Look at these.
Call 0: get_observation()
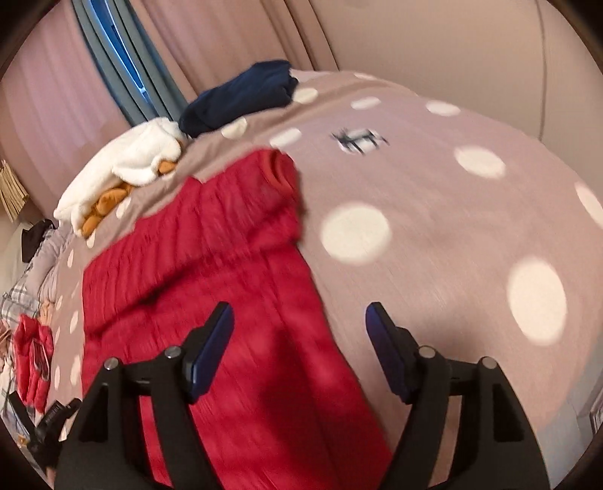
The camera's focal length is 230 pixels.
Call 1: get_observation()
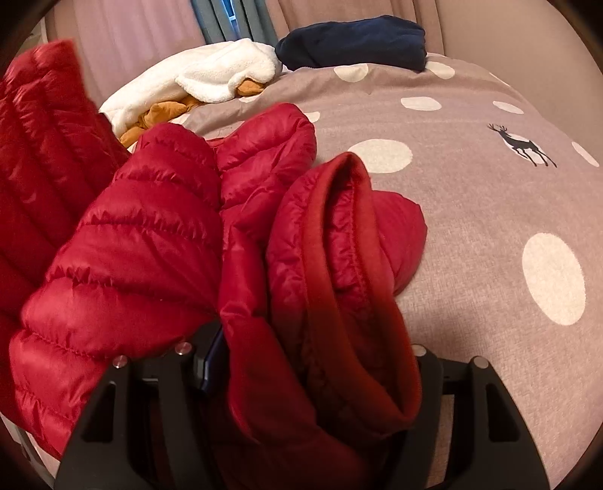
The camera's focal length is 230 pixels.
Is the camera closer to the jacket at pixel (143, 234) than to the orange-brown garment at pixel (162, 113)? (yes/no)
yes
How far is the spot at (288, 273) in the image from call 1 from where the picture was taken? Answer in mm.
89 mm
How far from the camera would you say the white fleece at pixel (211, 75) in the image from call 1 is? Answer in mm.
382 mm
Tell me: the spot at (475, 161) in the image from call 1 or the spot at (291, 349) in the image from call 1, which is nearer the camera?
the spot at (291, 349) in the image from call 1
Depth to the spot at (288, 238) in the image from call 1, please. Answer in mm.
95 mm
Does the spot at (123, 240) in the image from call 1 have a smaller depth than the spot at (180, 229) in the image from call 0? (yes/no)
yes
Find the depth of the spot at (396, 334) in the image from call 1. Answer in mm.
70 mm
